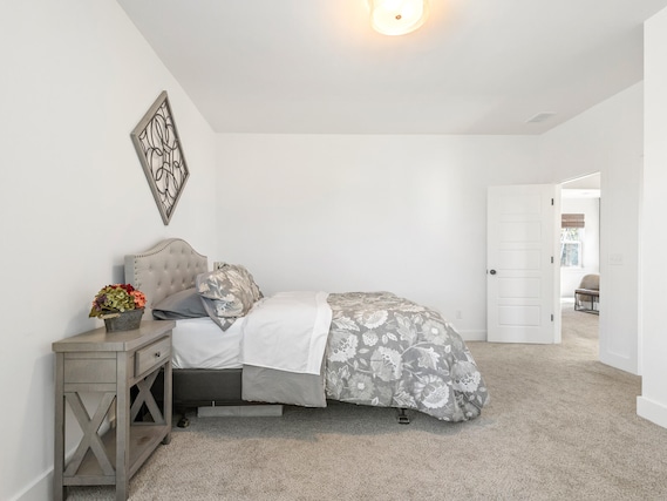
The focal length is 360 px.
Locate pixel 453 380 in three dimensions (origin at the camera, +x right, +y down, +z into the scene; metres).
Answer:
(0.79, 0.86, 2.41)

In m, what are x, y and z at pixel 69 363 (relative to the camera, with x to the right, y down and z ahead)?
(-1.16, 0.50, 1.55)

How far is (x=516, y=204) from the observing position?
15.5ft

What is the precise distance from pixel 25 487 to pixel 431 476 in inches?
72.8

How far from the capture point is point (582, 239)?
9.29m

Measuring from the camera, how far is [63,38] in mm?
1733

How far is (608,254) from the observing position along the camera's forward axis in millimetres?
3849

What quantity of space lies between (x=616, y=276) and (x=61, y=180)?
4734mm

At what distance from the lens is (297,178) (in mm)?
4776

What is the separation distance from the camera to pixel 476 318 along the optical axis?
490 centimetres

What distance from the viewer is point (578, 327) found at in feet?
18.7

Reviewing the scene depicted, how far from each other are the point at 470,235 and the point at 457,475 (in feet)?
11.6

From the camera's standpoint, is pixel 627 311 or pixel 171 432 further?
pixel 627 311

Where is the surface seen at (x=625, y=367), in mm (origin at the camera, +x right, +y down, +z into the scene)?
(2850, 1147, 3610)

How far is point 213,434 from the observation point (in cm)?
227

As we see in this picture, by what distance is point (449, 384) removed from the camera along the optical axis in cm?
234

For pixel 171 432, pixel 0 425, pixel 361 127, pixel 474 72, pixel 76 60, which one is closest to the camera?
pixel 0 425

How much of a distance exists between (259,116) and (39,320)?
3219mm

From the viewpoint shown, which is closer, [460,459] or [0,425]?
[0,425]

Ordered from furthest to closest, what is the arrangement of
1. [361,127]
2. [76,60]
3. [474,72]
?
[361,127], [474,72], [76,60]

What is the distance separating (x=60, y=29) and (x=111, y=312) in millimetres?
1400

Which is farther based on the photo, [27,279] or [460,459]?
[460,459]

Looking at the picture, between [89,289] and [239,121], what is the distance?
2.96 meters
